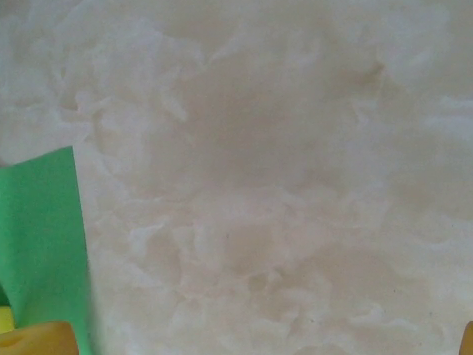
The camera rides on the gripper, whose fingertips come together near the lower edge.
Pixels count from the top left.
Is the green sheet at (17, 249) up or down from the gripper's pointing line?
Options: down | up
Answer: down
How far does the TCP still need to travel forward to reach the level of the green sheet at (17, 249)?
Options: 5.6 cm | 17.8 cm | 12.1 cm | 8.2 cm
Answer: 12.1 cm
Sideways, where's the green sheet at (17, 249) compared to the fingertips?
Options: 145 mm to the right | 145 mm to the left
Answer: 145 mm to the left
